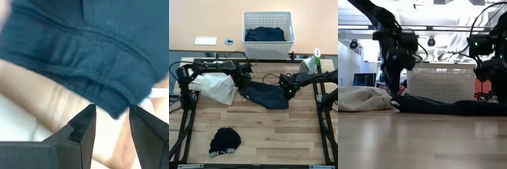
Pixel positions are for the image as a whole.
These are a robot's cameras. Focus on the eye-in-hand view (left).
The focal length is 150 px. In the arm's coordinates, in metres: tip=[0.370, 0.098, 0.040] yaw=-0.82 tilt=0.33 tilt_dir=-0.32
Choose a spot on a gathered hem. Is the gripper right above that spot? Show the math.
Gathered hem: pixel (89, 51)
Going straight down, the gripper lands at: (95, 94)
Offset right in the image ≈ -0.006 m
Offset up in the image ≈ 0.044 m
Image right, in the arm's axes = (cos(yaw), sin(yaw)) = (cos(-0.82), sin(-0.82)) = (0.682, -0.731)
Image up, in the arm's axes = (-sin(yaw), cos(yaw)) = (0.731, 0.682)
Move = offset right · image right + offset up · image up = -0.006 · (0.682, -0.731) + 0.044 · (0.731, 0.682) = (0.028, 0.034) m
Goal = tip + move = (0.370, 0.098) + (0.028, 0.034) = (0.398, 0.132) m
Length of the move = √(0.028² + 0.034²) = 0.044 m
Lined up (within 0.02 m)? 0.044 ≥ 0.02, so no
